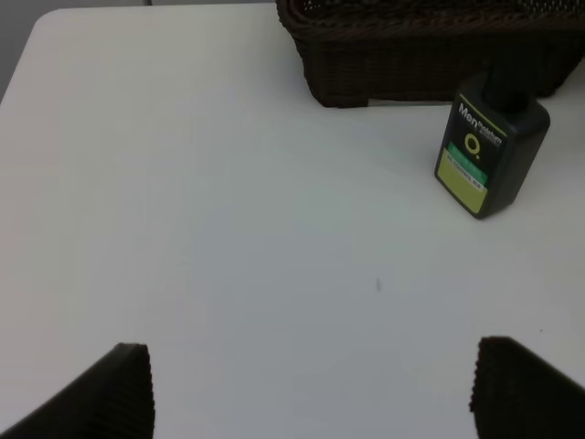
Prompt: Fingers closer to the dark green bottle or the dark brown basket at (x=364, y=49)?
Response: The dark green bottle is the nearer one.

